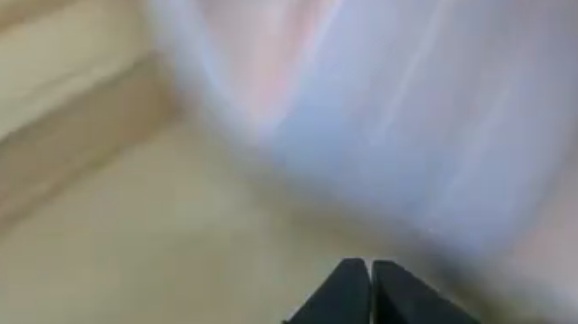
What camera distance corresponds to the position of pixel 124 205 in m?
0.177

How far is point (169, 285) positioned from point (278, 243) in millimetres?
38

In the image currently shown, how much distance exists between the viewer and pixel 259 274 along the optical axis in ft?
0.609

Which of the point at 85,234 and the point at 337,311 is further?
the point at 85,234

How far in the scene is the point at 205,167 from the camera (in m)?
0.186

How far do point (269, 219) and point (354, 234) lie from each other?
3.2 centimetres

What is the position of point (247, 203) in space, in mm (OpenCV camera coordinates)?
(-14, 14, 188)

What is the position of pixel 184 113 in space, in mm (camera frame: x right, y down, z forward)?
(-34, -16, 187)

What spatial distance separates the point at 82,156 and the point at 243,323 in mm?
73

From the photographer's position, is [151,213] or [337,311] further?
[151,213]

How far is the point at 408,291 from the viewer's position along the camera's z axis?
0.286 ft

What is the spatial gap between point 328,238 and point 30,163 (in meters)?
0.097

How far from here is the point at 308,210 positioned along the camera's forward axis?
0.194 m

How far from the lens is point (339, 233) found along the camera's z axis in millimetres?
196

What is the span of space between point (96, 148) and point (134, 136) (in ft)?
0.040

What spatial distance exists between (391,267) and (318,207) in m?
0.095

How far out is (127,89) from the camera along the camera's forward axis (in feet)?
0.602

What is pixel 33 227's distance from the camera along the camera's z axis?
0.169 meters

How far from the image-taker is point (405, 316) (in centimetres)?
7.8

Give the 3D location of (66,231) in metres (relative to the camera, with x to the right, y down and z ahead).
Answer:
(-0.066, 0.021, 0.171)
